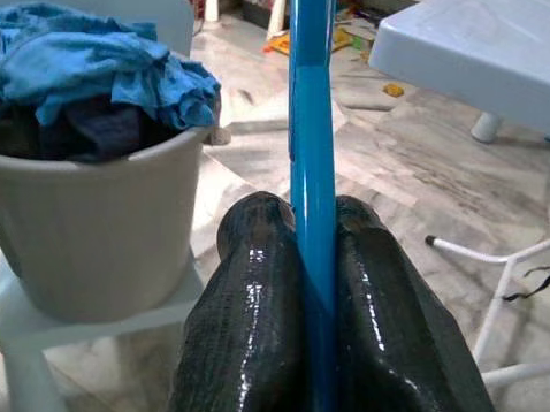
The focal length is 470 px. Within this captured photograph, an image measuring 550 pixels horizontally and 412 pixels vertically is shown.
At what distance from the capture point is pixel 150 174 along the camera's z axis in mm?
451

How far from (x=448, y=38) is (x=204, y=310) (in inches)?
15.81

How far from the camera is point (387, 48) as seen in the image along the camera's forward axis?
420 mm

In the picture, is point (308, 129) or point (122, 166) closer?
point (308, 129)

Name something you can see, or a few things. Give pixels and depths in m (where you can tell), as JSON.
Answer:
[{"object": "blue plastic hanger", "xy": [314, 59]}, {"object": "small pale blue chair", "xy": [48, 325], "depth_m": 0.620}]

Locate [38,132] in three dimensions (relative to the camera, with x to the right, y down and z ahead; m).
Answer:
(-0.229, -0.070, 0.446)

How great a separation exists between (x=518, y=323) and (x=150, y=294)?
36.11 inches

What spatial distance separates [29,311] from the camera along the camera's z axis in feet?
2.082

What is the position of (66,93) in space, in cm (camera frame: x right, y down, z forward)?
(-19.7, -10.6, 43.6)

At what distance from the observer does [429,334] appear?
0.062 metres

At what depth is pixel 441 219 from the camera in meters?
1.381

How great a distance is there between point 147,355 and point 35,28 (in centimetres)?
66.7

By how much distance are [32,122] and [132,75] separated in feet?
0.351

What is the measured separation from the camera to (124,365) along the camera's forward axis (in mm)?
909

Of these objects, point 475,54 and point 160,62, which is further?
point 160,62

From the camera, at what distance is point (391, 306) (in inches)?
2.50

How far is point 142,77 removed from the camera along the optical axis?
0.469m

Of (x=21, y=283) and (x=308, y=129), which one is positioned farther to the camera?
(x=21, y=283)
